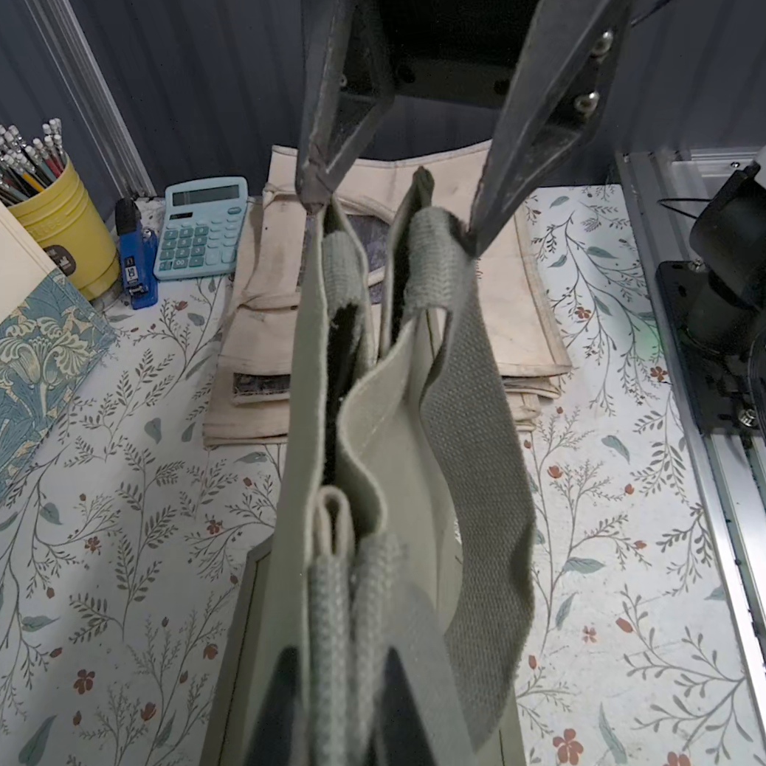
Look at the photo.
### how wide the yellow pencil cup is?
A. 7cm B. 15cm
A

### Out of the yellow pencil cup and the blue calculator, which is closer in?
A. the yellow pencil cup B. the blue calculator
A

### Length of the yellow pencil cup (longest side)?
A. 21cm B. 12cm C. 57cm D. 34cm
B

